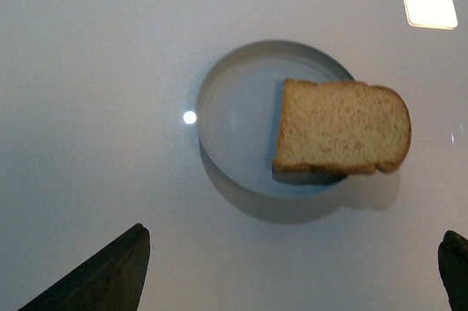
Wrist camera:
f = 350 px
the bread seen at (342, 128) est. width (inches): 5.5
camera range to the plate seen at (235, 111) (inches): 15.8
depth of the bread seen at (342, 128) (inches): 14.7
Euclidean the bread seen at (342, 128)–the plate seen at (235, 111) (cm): 12.0
